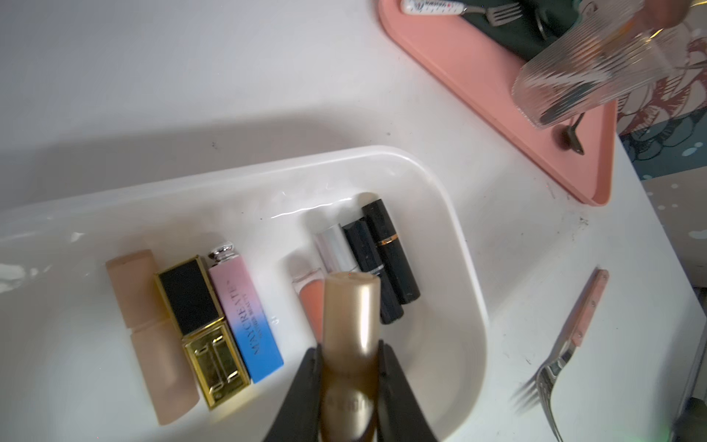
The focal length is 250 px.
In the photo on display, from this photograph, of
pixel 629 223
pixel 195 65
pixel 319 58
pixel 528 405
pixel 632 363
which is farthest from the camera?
pixel 629 223

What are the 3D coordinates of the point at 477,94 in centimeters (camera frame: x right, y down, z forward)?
(14.8, -13.1, 28.6)

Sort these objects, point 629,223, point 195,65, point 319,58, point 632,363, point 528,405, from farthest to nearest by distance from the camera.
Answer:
point 629,223 → point 632,363 → point 528,405 → point 319,58 → point 195,65

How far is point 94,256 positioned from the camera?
0.144 meters

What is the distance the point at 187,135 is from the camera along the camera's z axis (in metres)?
0.173

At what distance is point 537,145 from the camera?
0.310 meters

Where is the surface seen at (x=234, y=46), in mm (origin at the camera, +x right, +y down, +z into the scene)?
(-90, -125, 196)

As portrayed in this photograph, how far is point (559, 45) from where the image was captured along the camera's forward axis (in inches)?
10.93

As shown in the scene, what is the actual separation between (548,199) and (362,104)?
0.260 meters

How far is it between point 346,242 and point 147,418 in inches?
5.92

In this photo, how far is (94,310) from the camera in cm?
14.0

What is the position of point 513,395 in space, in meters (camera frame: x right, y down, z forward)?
(0.160, 0.163, 0.240)

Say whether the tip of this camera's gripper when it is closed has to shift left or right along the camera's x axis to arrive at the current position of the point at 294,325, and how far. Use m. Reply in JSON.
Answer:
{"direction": "left", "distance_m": 0.039}

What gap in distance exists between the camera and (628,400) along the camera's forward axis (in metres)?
0.302

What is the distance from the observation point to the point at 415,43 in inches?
10.24

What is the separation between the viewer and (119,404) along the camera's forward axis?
137 millimetres

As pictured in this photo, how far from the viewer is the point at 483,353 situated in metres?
0.147

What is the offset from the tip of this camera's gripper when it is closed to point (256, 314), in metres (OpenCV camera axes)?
(-0.058, 0.007, 0.058)

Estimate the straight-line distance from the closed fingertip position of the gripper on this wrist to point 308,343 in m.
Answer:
0.096

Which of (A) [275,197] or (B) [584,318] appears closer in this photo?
(A) [275,197]

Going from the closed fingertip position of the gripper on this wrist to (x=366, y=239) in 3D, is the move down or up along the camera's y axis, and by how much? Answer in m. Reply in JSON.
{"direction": "up", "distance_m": 0.034}

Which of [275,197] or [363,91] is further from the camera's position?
[363,91]

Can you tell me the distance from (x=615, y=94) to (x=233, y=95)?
1.227 feet

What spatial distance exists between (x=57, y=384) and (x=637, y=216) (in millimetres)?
653

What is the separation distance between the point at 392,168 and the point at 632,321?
16.55 inches

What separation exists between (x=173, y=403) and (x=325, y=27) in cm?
28.4

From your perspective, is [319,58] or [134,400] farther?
[319,58]
